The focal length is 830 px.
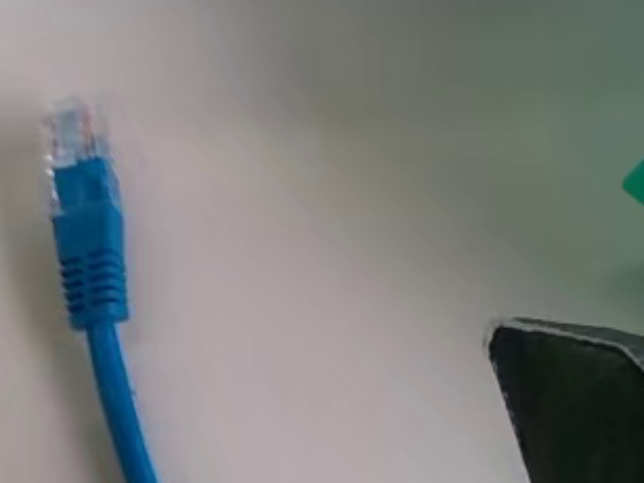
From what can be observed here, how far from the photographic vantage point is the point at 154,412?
0.448ft

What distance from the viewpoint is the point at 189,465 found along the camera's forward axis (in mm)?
133

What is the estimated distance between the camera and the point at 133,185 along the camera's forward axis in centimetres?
15.7

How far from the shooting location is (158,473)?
131mm

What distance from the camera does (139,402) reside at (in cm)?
13.7

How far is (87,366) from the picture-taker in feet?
0.461

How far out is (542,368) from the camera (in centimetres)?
9.4

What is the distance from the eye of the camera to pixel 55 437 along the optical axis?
133 mm

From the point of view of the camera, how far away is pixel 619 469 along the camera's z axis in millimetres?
80
